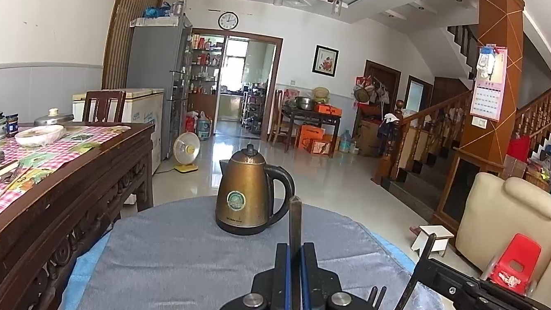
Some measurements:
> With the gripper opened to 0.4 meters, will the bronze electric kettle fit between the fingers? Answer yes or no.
Yes
